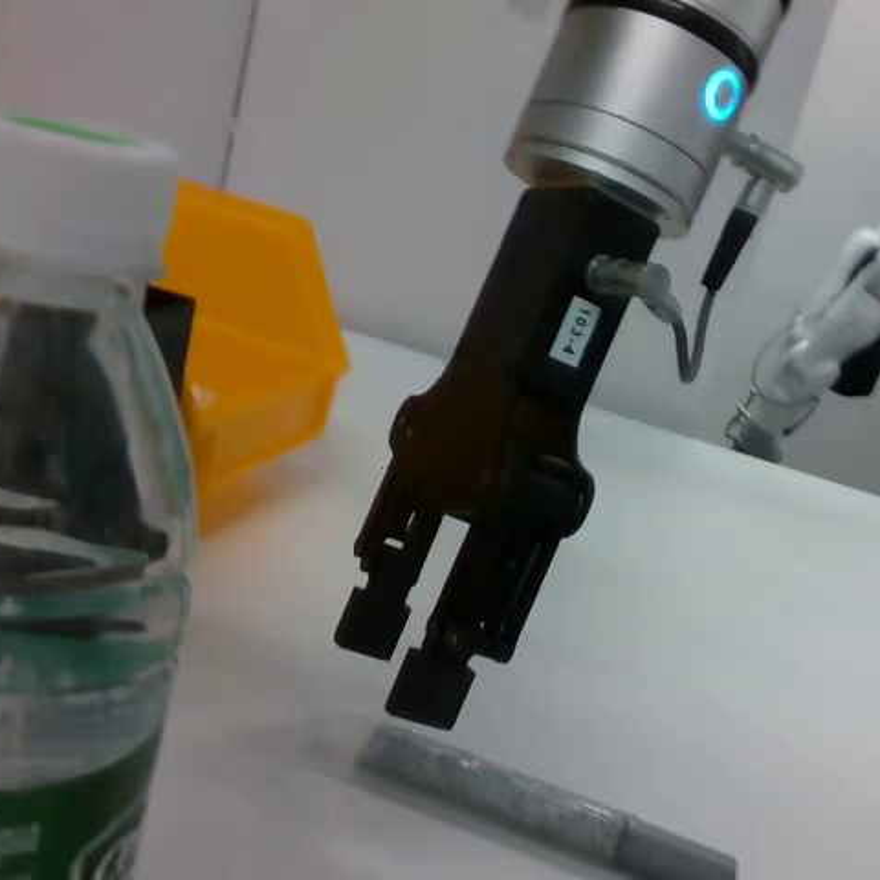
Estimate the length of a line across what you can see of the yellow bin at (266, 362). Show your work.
Real size ≈ 12.5 cm
Opposite edges: (228, 194), (278, 455)
Size in pixels = √((278 − 228)² + (455 − 194)²) = 266 px
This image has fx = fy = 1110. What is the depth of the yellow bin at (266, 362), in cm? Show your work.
Distance = focal length × real size ÷ size in pixels = 1110 × 12.5 ÷ 266 = 52.2 cm
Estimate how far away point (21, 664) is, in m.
0.170
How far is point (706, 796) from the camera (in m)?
0.373
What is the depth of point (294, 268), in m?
0.512
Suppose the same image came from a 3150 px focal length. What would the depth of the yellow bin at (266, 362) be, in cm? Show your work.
Distance = focal length × real size ÷ size in pixels = 3150 × 12.5 ÷ 266 = 148.0 cm
